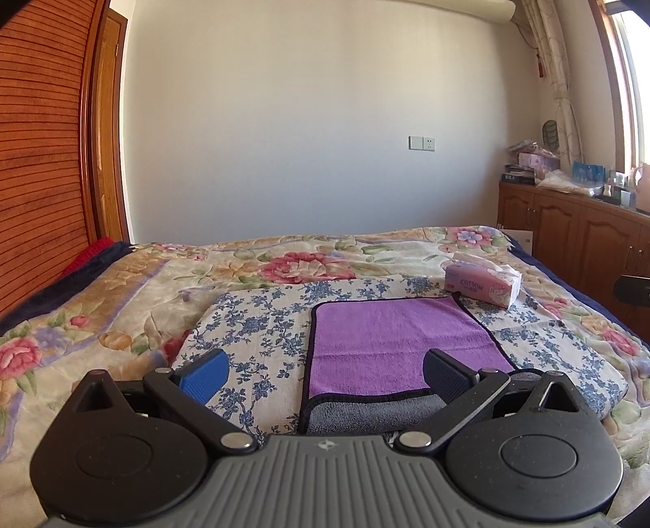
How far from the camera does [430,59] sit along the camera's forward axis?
1.45m

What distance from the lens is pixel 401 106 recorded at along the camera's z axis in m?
1.57

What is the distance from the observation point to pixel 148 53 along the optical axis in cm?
128.9

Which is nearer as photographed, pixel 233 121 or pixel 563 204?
pixel 563 204

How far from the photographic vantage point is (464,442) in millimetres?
57

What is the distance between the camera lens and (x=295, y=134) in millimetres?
1612

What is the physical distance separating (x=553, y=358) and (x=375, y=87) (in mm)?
1730

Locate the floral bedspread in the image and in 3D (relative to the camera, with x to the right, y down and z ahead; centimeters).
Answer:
[122,309], at (-45.9, 6.2, 56.0)

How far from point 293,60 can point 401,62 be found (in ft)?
2.18

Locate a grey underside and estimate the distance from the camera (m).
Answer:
[366, 414], 0.285 m

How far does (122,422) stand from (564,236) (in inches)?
67.71

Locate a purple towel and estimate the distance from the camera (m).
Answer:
(390, 337), 0.453 m

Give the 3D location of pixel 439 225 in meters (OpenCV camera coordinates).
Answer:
(0.722, -0.366, 1.853)

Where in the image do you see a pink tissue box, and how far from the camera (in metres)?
[484, 284], 0.552 metres

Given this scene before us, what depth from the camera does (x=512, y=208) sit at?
5.392 feet

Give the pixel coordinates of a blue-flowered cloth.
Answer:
(260, 325)

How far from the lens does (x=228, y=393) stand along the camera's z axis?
340 millimetres

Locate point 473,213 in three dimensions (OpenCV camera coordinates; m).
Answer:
(0.975, -0.460, 1.830)

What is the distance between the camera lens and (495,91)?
1.51 metres

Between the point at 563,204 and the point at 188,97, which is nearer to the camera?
the point at 563,204

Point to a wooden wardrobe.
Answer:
(41, 163)

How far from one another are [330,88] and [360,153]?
44.6 cm

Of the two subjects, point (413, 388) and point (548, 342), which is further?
point (548, 342)
